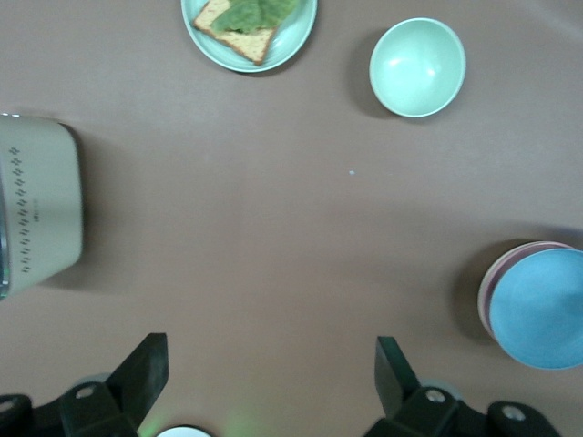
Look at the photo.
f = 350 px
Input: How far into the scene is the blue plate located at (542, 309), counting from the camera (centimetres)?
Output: Approx. 58.1 centimetres
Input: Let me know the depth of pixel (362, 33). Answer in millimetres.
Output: Approx. 543 millimetres
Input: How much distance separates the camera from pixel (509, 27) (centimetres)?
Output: Approx. 53.8 centimetres
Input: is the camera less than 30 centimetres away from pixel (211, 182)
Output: No
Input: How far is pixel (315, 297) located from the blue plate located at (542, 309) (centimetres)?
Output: Approx. 37.7 centimetres
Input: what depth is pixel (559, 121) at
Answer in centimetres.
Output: Approx. 56.3 centimetres
